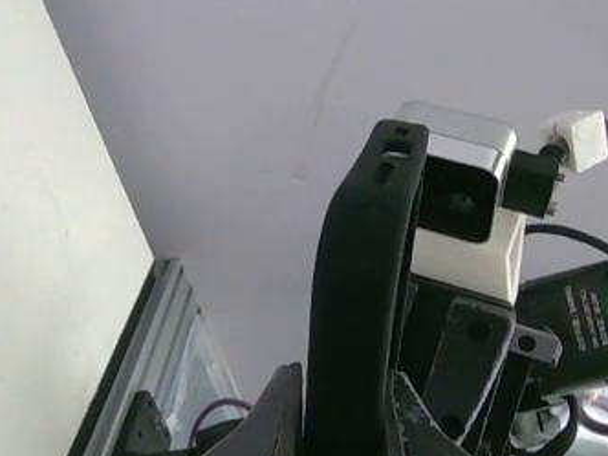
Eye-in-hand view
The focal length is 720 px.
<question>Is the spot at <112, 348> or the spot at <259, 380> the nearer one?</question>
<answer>spot at <112, 348></answer>
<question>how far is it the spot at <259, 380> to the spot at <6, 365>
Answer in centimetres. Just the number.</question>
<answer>48.2</answer>
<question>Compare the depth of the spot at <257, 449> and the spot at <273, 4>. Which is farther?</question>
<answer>spot at <273, 4></answer>
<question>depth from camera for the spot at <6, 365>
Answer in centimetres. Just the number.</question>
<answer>46.9</answer>
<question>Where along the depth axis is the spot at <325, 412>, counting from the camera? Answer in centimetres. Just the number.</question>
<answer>10.8</answer>
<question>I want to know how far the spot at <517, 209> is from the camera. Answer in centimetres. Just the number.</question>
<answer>24.8</answer>
